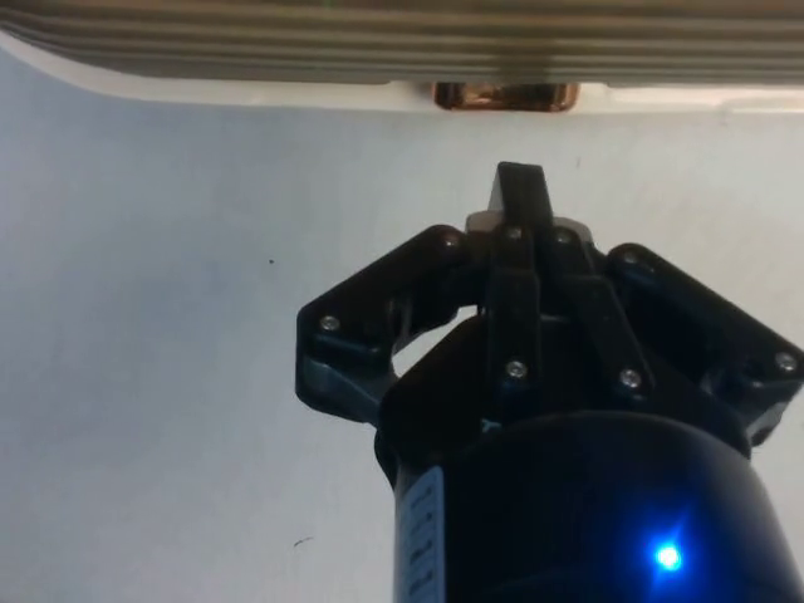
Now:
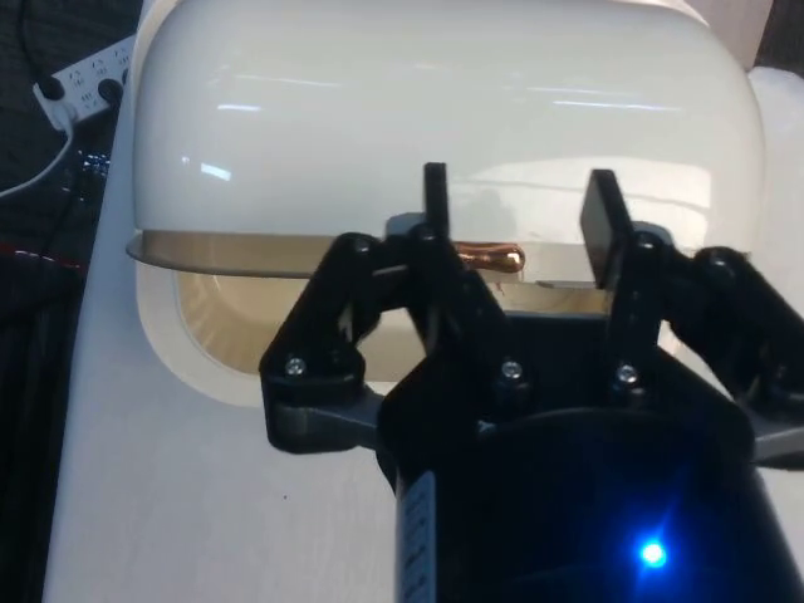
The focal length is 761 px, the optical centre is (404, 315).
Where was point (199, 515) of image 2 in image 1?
[144, 284]
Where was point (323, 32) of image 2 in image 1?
out of view
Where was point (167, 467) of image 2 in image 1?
[85, 215]
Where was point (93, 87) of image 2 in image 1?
out of view
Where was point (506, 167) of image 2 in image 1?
out of view
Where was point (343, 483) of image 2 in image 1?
[354, 239]
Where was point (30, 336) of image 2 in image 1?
out of view
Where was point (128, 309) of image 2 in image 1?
out of view
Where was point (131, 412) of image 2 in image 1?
[13, 128]
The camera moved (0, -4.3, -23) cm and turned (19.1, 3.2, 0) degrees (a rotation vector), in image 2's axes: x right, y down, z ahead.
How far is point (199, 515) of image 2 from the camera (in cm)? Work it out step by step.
Match in image 1: (144, 284)
Lens distortion: small
Corrected for the turn = (144, 284) rotated by (-19.1, -3.2, 0) degrees = (82, 547)
Shift in x = 82 - 199 = -117 px
Pixels from centre = 82 - 404 = -322 px
Depth = (focal length * move right - pixels from centre * move ahead) / shift = (761 * 0 - (-322) * (-23)) / (-117) = (0 - 7406) / (-117) = -7406 / (-117) = 63.3 cm
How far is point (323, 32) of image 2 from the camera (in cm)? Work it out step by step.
Match in image 1: out of view, so can't triangulate
Estimated depth ≈ 33.1 cm
